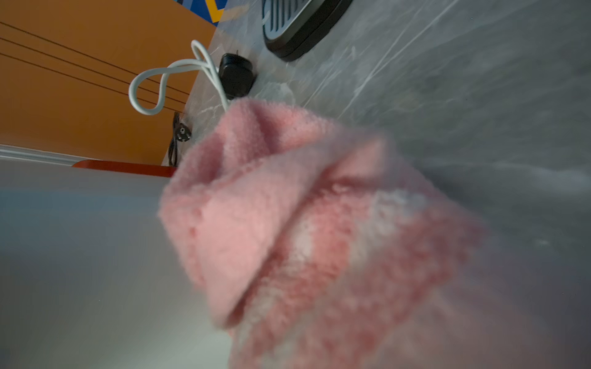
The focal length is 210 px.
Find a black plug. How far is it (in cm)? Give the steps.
Location: (237, 76)
Opposite edges: (220, 79), (252, 70)
Size in pixels = √((252 − 220)² + (79 − 70)²) = 33 px
Physical size ≈ 4.4 cm
Distance from the camera = focal length × physical size / size in pixels = 210 × 4.4 / 33 = 28.0 cm
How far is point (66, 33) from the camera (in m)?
0.43
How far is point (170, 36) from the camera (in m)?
0.48
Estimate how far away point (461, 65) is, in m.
0.10
